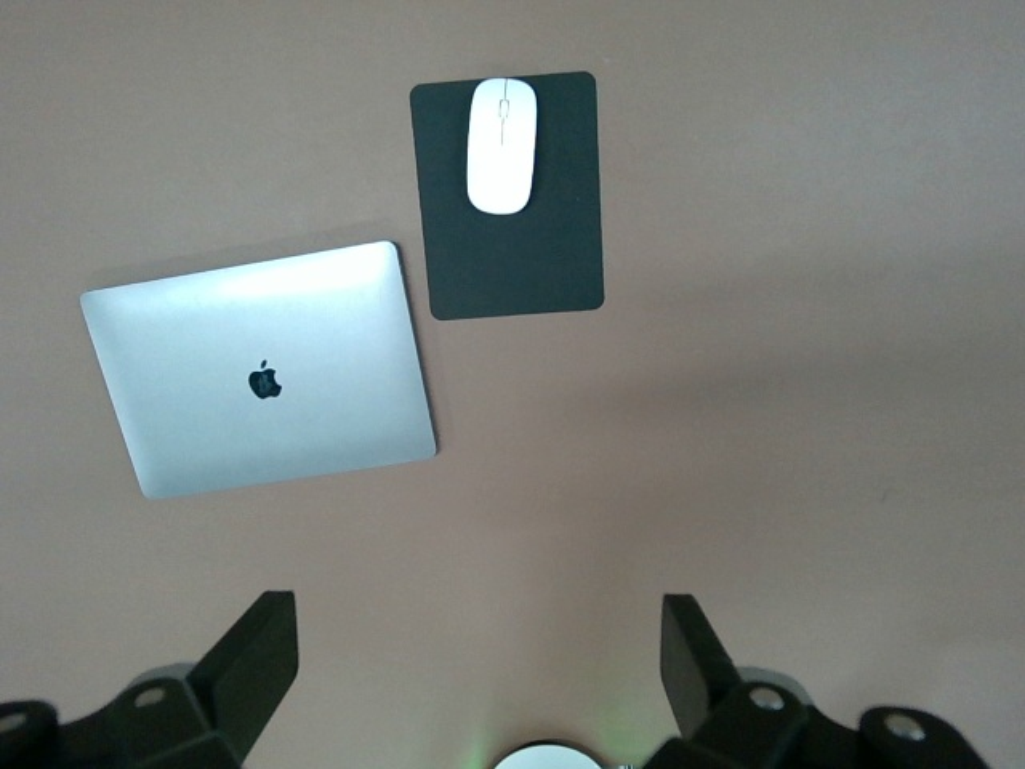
Question: From the camera's view, to catch the mouse before it topples sideways into the laptop, put the support on its right or left side?
Answer: Left

Question: If someone named the wrong side of the mouse for the laptop from the camera's view, which side would the error say: right or left?
Answer: Right

Question: If each were laid down on its own shelf, which would need the longer shelf, the mouse or the laptop?
Answer: The laptop

Question: Measuring distance in pixels from the image's bottom edge, which of the mouse or the laptop is closer?
Answer: The laptop

Question: If a lid made to fit the mouse were put over the laptop, would it be too small?
Answer: Yes

